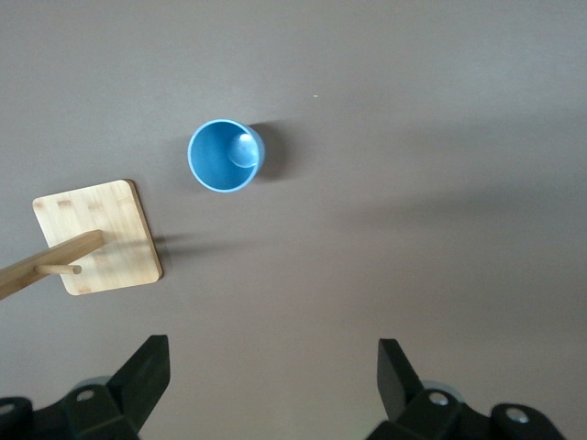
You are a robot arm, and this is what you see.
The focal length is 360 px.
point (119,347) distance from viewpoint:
59.1 centimeters
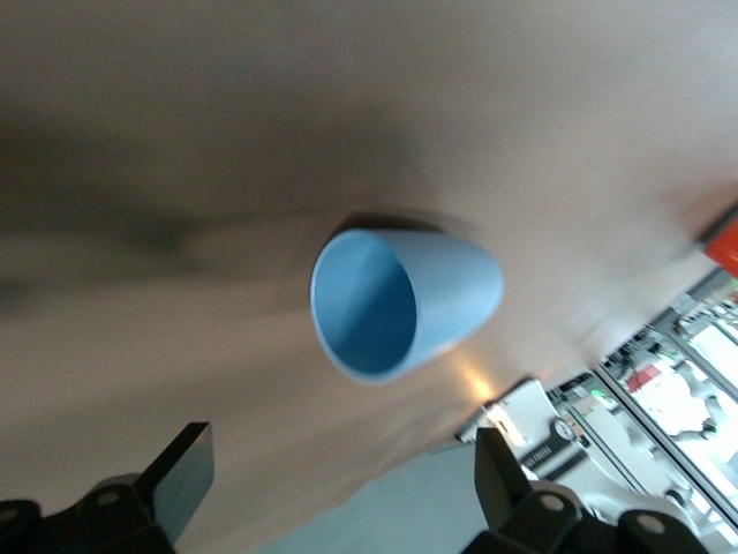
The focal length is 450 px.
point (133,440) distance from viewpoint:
28.2 centimeters
